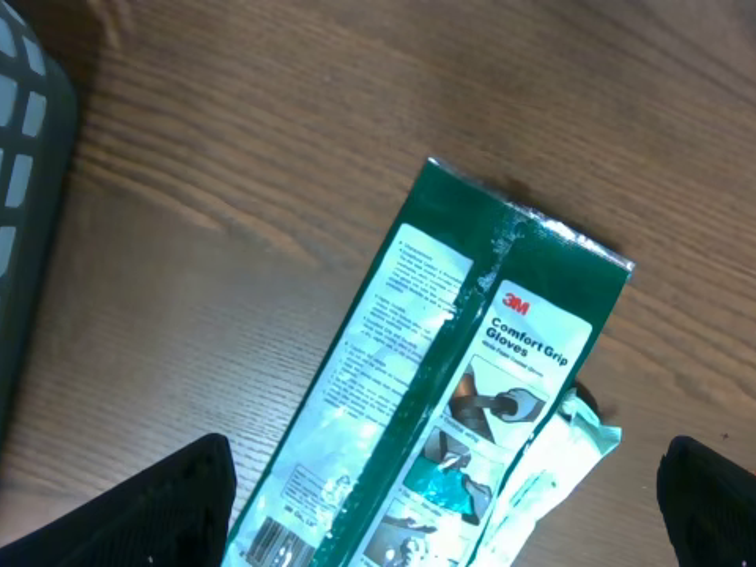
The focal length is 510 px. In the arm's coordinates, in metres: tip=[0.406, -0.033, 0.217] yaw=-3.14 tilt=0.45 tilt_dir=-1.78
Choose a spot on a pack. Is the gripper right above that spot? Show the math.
Pack: pixel (440, 347)
Going straight down, the gripper lands at: (405, 333)
Gap right in the picture ≈ 0.020 m
Gap up in the picture ≈ -0.007 m
Picture right, in the arm's axes = (cos(yaw), sin(yaw)) = (cos(-3.14), sin(-3.14)) = (-1.000, -0.002)
Picture up, in the arm's axes = (-sin(yaw), cos(yaw)) = (0.002, -1.000)
Move = gap right * picture right + gap up * picture up = 0.020 * (-1.000, -0.002) + (-0.007) * (0.002, -1.000) = (-0.020, 0.007) m
Goal = tip + move = (0.406, -0.033) + (-0.020, 0.007) = (0.386, -0.026) m
Distance to move = sqrt((-0.020)^2 + 0.007^2) = 0.021 m
Lined up (within 0.02 m)? 0.021 >= 0.02, so no
